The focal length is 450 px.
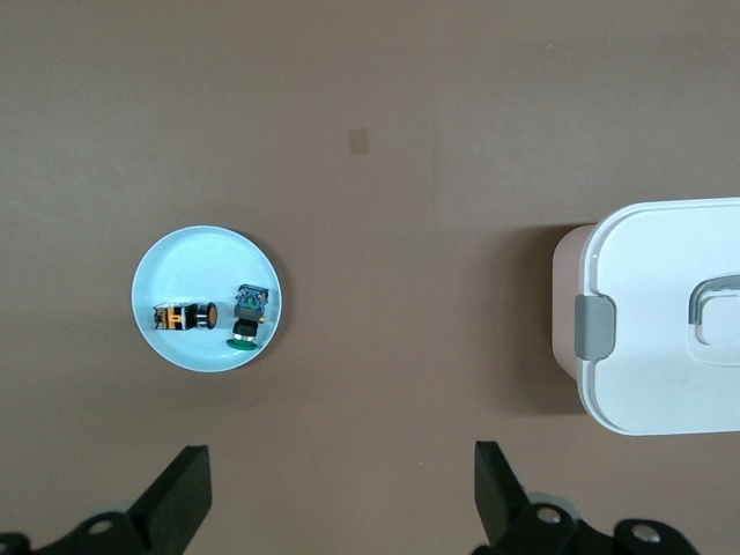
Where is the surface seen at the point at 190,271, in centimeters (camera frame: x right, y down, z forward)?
(-23.1, -1.4, 56.2)

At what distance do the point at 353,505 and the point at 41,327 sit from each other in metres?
0.470

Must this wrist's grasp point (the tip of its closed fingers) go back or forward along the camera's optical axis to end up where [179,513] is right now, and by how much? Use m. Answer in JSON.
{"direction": "back", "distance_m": 0.038}

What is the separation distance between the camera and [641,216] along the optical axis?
41.9cm

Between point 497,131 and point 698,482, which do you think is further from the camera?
point 698,482

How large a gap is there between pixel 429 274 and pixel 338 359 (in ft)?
0.529

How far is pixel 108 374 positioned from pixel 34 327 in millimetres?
108

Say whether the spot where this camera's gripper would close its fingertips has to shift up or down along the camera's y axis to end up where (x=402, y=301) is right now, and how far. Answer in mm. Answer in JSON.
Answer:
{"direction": "up", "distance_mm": 38}

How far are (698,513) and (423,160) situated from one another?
622mm

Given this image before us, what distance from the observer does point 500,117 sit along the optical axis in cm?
55.5

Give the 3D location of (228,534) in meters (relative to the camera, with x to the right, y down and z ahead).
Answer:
(-0.199, 0.345, 0.608)

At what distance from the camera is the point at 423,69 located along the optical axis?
1.788 ft

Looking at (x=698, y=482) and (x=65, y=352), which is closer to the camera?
(x=65, y=352)

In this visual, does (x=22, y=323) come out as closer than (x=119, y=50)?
No

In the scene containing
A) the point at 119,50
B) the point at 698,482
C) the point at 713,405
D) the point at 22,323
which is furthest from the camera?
the point at 698,482

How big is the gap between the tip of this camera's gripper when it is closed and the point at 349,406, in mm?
441

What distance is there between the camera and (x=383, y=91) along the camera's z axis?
0.546 meters

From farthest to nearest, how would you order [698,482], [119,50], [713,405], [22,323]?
[698,482], [22,323], [119,50], [713,405]

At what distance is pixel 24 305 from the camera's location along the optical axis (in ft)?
1.847

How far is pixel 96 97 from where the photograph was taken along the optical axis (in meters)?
0.536

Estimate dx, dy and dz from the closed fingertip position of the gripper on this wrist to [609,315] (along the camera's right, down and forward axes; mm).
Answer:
(237, -31, 264)

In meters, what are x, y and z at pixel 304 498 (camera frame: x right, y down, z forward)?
(-0.094, 0.294, 0.606)

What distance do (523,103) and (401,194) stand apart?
0.188m

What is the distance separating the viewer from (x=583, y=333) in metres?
0.434

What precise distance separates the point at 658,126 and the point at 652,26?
0.397 feet

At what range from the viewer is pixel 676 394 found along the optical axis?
442 mm

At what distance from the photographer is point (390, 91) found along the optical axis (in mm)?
547
